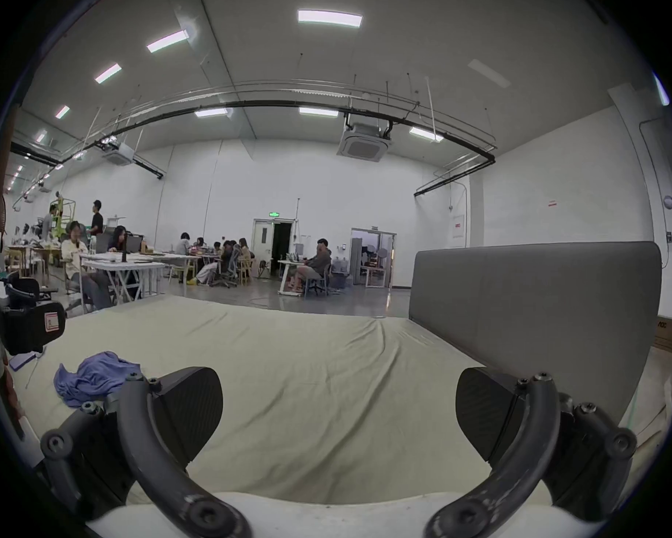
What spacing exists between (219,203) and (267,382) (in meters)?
7.748

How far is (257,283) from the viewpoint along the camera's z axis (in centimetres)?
568.8

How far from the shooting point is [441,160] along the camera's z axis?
685.3 centimetres

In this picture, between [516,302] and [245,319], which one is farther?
[245,319]

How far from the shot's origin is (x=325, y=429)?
38.5 cm

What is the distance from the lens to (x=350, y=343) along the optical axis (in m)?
0.939

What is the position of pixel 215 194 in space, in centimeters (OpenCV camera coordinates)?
(-445.9, -273.5, 653.4)

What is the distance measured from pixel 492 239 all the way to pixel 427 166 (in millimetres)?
3934

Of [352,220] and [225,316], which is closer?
[225,316]

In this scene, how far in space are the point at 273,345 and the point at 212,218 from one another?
744.3 centimetres

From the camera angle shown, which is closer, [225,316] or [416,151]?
[225,316]

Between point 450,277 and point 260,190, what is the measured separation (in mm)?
7243

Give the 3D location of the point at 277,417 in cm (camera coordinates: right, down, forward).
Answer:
(-14.2, 35.6, 40.4)

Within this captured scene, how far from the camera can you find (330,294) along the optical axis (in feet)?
17.482

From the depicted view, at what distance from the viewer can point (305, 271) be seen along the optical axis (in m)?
4.272

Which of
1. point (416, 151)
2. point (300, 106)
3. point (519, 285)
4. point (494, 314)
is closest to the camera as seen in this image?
point (519, 285)

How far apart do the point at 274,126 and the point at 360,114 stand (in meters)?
4.339

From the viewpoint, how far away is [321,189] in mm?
7078

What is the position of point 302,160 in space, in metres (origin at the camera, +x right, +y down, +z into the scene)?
(-1.245, -3.983, 6.922)

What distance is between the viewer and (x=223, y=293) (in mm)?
3857

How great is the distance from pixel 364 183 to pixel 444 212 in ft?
11.520

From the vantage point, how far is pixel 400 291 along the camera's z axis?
7.090 metres

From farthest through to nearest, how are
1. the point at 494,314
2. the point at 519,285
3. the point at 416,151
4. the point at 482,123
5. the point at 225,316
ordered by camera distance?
the point at 416,151 > the point at 482,123 > the point at 225,316 > the point at 494,314 > the point at 519,285
